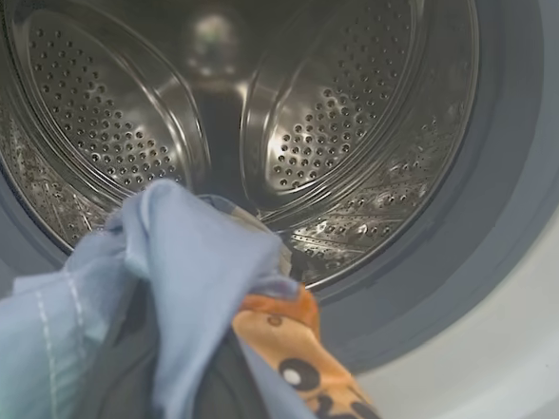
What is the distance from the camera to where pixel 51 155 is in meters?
0.555

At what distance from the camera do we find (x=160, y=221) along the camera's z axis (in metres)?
0.104

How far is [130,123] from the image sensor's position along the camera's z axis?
1.797 ft

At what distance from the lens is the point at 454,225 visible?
292 mm

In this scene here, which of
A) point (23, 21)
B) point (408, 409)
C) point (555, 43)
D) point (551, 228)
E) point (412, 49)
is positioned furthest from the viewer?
point (412, 49)

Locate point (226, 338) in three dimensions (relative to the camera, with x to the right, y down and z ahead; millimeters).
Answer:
(-10, 24, 87)

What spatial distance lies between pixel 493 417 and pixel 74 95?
0.499 meters

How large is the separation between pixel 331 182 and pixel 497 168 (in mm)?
360

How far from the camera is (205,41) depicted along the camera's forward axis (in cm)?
49.5

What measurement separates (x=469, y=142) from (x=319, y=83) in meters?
0.300

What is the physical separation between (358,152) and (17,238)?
446 mm

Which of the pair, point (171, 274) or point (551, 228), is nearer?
point (171, 274)

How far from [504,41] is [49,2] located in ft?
1.403

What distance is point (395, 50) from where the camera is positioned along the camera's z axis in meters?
0.560

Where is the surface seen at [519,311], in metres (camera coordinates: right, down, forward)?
(0.135, 0.058, 0.300)

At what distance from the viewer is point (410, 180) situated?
0.547 metres

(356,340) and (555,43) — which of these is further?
(356,340)

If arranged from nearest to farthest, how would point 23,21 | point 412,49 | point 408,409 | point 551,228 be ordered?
point 551,228 → point 408,409 → point 23,21 → point 412,49

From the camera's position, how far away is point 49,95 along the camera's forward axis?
51.6 cm

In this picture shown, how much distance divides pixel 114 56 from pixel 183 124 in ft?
0.373

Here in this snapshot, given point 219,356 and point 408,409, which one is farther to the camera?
point 408,409

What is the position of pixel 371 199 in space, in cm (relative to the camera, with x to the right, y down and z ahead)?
(10.5, -1.2, 58.9)

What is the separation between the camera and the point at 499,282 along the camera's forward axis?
0.935 feet
